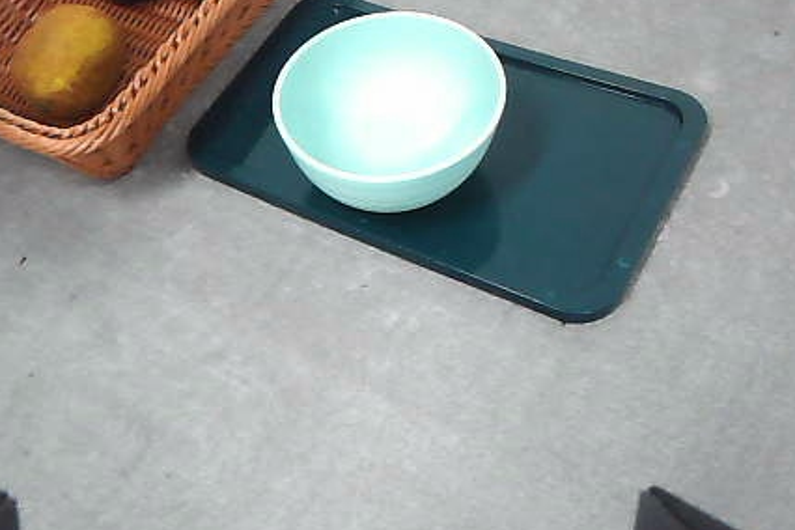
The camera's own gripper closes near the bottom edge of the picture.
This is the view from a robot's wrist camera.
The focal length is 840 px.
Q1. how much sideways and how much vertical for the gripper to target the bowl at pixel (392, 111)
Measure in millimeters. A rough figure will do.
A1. Translate 38 millimetres to the right and 6 millimetres up.

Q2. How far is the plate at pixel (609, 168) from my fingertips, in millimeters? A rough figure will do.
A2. About 387 millimetres from the plate at pixel (609, 168).

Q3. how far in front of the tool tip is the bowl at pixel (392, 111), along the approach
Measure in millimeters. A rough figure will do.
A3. About 391 millimetres along the axis.

